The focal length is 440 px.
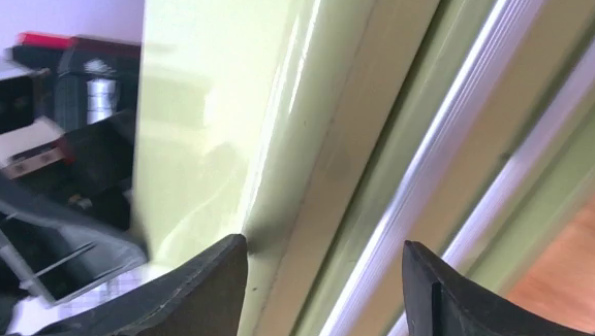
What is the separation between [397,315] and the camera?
216 millimetres

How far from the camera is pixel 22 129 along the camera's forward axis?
1.114ft

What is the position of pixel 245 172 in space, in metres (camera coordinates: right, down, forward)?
(-0.017, 0.002, 0.148)

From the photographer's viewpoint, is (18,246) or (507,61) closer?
(507,61)

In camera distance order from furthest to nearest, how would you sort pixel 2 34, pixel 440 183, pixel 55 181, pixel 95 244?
pixel 2 34, pixel 55 181, pixel 95 244, pixel 440 183

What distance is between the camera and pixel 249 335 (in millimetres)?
176

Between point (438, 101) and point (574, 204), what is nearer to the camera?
point (438, 101)

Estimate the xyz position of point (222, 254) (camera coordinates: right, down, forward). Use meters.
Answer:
(-0.020, 0.024, 0.124)

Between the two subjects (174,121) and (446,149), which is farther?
(174,121)

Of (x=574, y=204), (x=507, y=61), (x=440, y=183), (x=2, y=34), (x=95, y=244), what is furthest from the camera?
(x=2, y=34)

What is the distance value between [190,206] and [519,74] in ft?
0.476

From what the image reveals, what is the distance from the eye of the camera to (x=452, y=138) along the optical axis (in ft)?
0.414

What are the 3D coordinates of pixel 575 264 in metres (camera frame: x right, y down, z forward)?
(0.148, 0.051, 0.219)

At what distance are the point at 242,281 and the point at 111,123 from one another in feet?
0.914

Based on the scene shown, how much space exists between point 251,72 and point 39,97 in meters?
0.279

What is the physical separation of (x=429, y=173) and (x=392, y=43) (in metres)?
0.043

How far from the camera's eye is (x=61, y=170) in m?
0.342

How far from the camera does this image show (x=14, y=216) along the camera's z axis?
27.6 centimetres

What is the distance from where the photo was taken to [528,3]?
0.337 feet

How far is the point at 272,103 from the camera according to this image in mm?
124

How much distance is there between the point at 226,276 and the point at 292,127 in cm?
4.5

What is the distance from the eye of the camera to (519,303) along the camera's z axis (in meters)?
0.250

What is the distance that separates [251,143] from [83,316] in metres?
0.072
